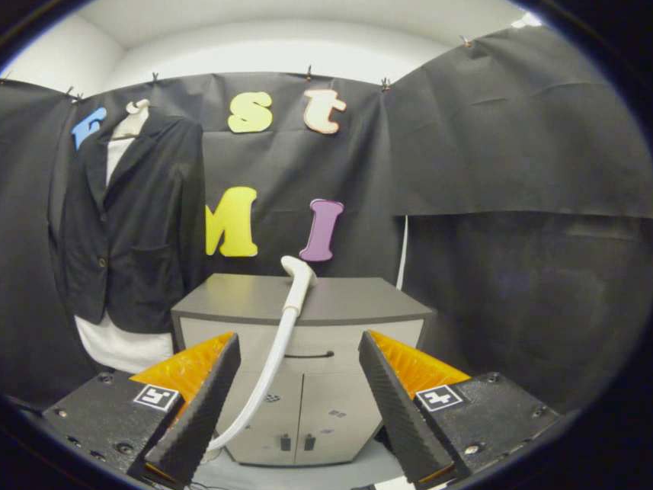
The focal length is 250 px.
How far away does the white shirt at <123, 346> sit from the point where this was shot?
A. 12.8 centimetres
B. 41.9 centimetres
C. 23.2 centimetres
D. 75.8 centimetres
B. 41.9 centimetres
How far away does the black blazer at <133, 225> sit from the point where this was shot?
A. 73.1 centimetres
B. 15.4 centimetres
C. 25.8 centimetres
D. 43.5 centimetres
D. 43.5 centimetres
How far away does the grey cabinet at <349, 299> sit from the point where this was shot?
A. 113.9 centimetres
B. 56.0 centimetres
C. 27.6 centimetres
B. 56.0 centimetres
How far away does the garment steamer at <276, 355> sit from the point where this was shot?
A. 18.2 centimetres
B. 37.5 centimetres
B. 37.5 centimetres
